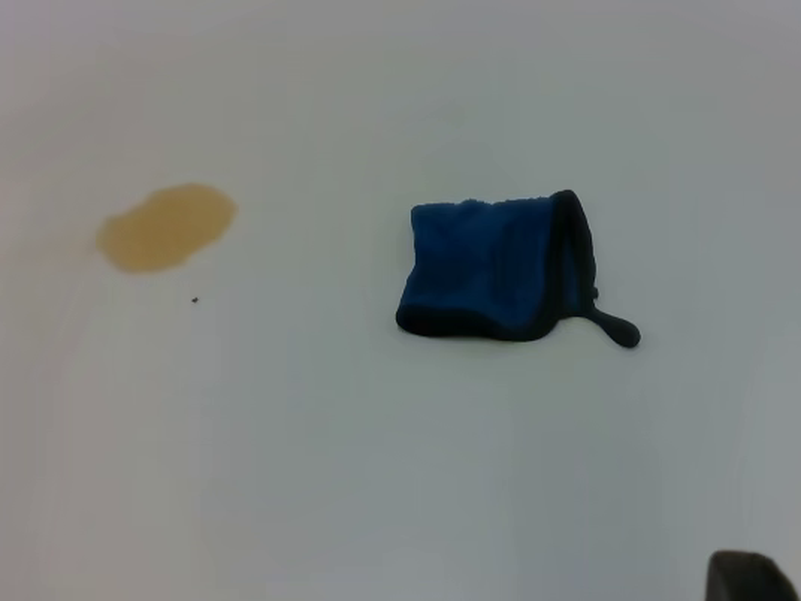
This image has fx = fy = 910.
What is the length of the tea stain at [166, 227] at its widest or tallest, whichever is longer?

Judging from the image, the tea stain at [166, 227] is about 9.0 cm long.

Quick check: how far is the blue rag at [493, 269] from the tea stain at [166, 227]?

A string stretched from the blue rag at [493, 269] to the tea stain at [166, 227] would measure 22.7 cm.

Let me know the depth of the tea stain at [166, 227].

From where the picture was taken, the tea stain at [166, 227] is about 61.9 cm away.

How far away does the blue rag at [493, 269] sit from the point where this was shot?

In camera coordinates, the blue rag at [493, 269] has a depth of 57.4 cm.

